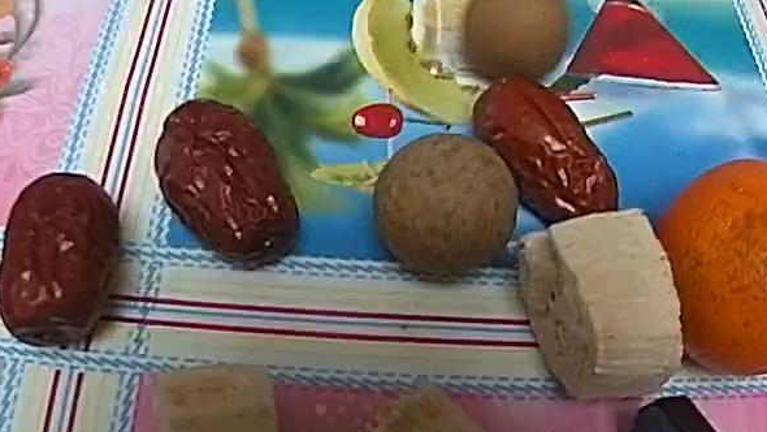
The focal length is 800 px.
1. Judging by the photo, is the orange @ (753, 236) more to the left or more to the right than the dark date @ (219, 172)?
right
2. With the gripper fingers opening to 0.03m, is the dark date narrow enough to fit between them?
yep
